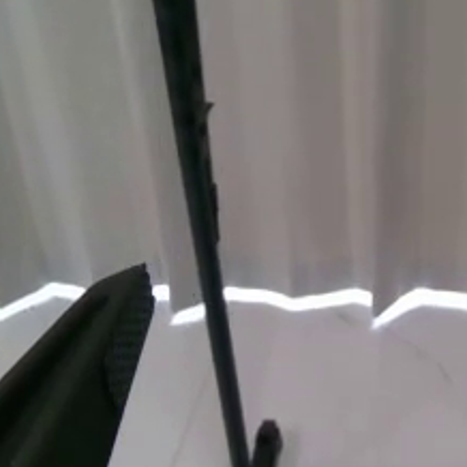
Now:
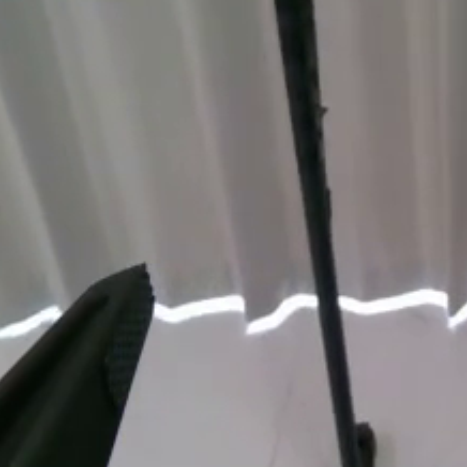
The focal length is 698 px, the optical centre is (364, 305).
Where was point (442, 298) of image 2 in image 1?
[367, 299]
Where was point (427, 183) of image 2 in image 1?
[356, 183]
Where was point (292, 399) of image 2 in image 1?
[206, 393]
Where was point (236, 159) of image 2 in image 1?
[165, 149]
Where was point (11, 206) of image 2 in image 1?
out of view
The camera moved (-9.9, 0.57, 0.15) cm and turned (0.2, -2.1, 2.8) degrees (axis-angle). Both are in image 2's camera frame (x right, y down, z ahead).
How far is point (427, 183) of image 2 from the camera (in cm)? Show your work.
Match in image 1: (356, 183)
Lens distortion: small
Corrected for the turn = (356, 183) rotated by (-0.2, 2.1, -2.8) degrees = (376, 185)
Parallax in x = 376 - 427 = -51 px
Pixels from centre = 376 - 364 = 12 px
Depth = (focal length * move right - pixels from centre * move ahead) / parallax = (698 * (-9.9) - 12 * 0.15) / (-51) = (-6910.2 - 1.8) / (-51) = -6912 / (-51) = 135.5 cm
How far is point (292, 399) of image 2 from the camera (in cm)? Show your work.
Match in image 1: (206, 393)
Lens distortion: small
Corrected for the turn = (206, 393) rotated by (-0.2, 2.1, -2.8) degrees = (237, 402)
Parallax in x = 237 - 292 = -55 px
Pixels from centre = 237 - 364 = -127 px
Depth = (focal length * move right - pixels from centre * move ahead) / parallax = (698 * (-9.9) - (-127) * 0.15) / (-55) = (-6910.2 - (-19.05)) / (-55) = -6891.15 / (-55) = 125.3 cm
